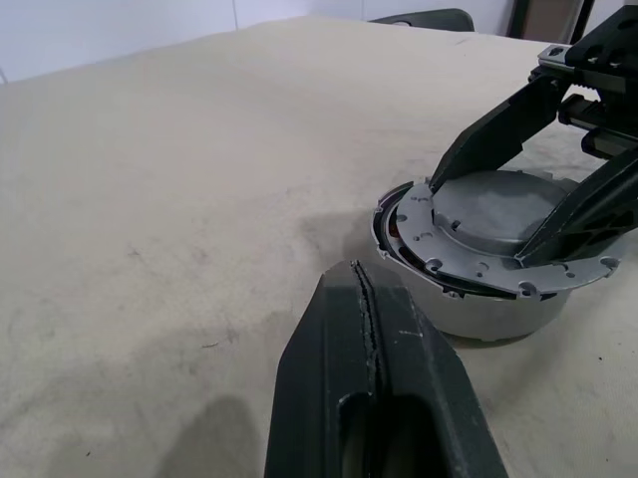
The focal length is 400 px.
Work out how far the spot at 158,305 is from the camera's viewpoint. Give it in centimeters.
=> The distance from the camera to the spot at 158,305 is 17.9 centimeters.
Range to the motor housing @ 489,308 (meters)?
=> Seen from the camera, the motor housing @ 489,308 lies at a depth of 0.142 meters.
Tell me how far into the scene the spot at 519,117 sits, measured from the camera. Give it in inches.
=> The camera is separated from the spot at 519,117 by 7.4 inches.
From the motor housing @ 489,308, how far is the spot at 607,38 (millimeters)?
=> Going straight from the motor housing @ 489,308 to the spot at 607,38 covers 115 millimeters.
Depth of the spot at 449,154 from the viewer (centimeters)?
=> From the lens, the spot at 449,154 is about 19.1 centimeters away.
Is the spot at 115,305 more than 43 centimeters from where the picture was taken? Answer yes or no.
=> no
